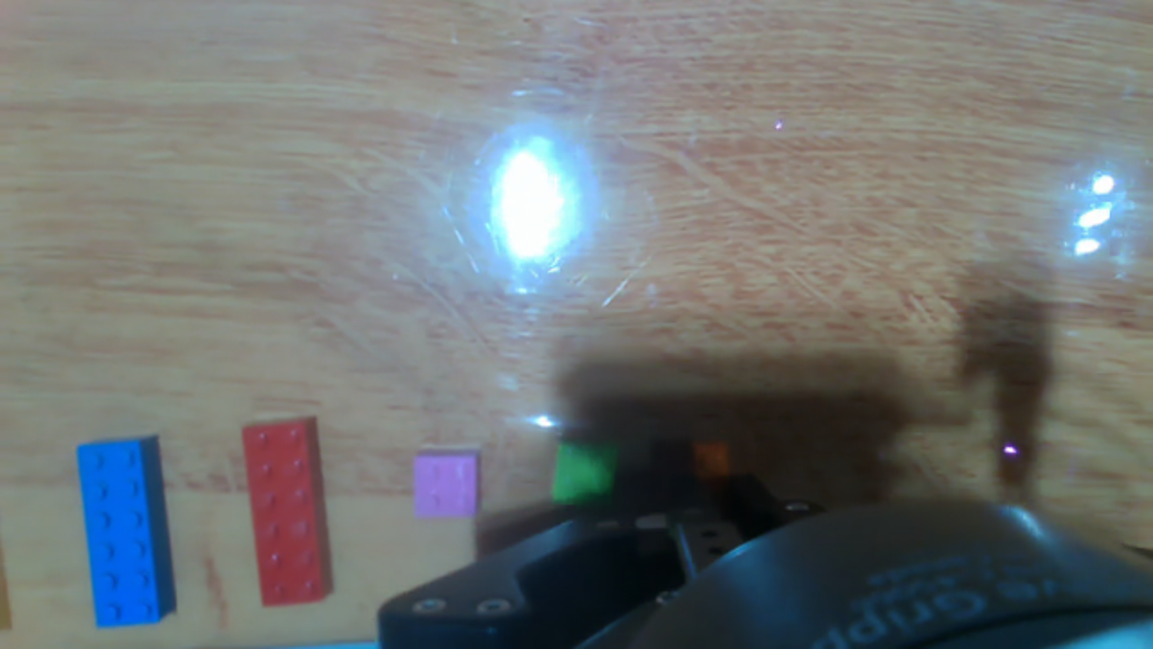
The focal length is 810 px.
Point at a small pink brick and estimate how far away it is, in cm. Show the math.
Position in the image: (442, 469)
Edges: (445, 453), (445, 516)
Size in the image = 516 − 453 = 63 px
Physical size ≈ 1.7 cm
Distance = focal length × physical size ÷ size in the image = 810 × 1.7 ÷ 63 = 21.9 cm
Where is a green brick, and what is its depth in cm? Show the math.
Position in the image: (586, 460)
Edges: (555, 473), (615, 473)
Size in the image = 615 − 555 = 60 px
Physical size ≈ 1.6 cm
Distance = focal length × physical size ÷ size in the image = 810 × 1.6 ÷ 60 = 21.6 cm
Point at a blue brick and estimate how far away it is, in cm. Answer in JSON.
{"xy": [121, 480], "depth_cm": 21.0}
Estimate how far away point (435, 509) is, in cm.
21.6
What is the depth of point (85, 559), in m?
0.221
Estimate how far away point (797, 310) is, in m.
0.225
